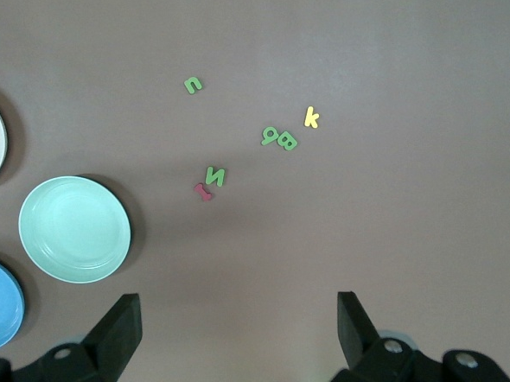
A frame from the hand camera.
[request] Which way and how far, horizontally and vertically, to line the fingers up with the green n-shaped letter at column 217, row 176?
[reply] Left 6 cm, up 1 cm.
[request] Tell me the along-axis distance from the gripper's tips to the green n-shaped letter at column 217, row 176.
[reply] Around 43 cm.
